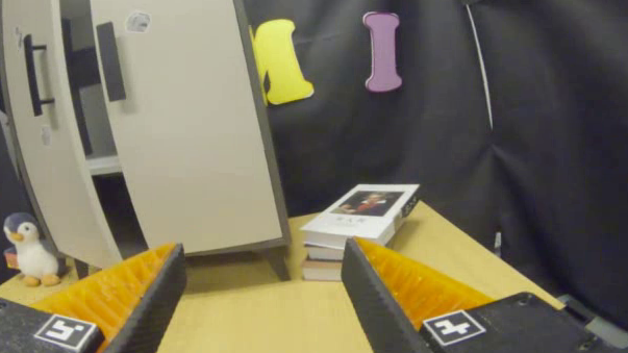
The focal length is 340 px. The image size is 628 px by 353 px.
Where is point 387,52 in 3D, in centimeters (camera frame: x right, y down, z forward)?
(25.8, -44.6, 101.0)

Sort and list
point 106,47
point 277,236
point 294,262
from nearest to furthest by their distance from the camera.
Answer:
point 106,47
point 277,236
point 294,262

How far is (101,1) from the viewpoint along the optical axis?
1.352ft

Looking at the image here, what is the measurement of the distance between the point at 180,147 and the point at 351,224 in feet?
1.35

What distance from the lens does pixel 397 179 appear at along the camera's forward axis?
1.19 metres

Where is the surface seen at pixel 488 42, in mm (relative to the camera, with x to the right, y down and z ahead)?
(614, -464, 928)

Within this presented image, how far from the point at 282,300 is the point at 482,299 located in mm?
630

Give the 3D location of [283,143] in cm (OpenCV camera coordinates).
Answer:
(-9.7, -12.1, 106.5)

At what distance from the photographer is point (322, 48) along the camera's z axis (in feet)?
3.20

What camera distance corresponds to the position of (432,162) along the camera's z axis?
117.0cm

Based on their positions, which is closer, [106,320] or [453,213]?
[106,320]

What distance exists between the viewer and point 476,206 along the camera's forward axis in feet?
4.06

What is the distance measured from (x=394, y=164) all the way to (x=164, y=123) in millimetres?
847

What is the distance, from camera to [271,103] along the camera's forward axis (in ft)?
3.31

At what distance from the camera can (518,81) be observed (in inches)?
34.96

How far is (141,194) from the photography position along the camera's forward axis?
1.774 ft

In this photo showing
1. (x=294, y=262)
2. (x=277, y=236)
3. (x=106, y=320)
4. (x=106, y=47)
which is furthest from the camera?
(x=294, y=262)

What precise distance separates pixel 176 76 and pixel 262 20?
59.0 cm

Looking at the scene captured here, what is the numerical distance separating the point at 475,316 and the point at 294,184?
1.05m

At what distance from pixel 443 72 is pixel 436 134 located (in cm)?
24.7

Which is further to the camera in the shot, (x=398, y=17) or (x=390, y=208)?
(x=398, y=17)

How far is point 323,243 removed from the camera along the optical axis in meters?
0.75
